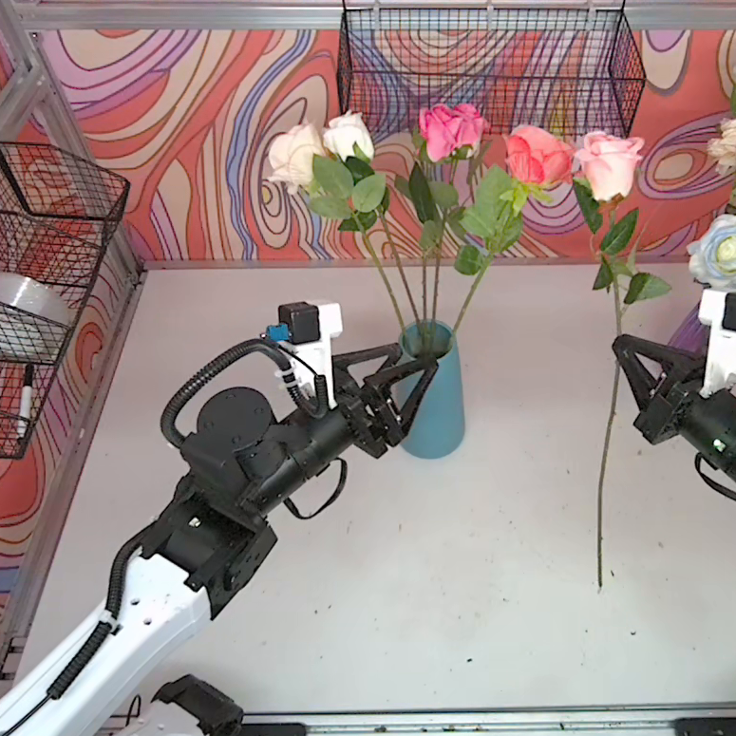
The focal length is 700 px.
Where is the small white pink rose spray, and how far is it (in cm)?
(329, 162), 75.2 cm
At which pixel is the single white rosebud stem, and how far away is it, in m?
(354, 185), 0.761 m
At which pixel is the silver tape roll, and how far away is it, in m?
(37, 318), 0.716 m
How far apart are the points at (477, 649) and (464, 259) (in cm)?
47.0
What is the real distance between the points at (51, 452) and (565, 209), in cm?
89.8
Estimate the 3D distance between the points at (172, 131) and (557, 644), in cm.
90.9
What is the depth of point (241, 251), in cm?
126.0
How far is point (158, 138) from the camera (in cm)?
108.0
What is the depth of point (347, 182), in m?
0.76
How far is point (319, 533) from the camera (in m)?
0.92
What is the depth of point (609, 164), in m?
0.59
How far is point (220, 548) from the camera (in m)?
0.54
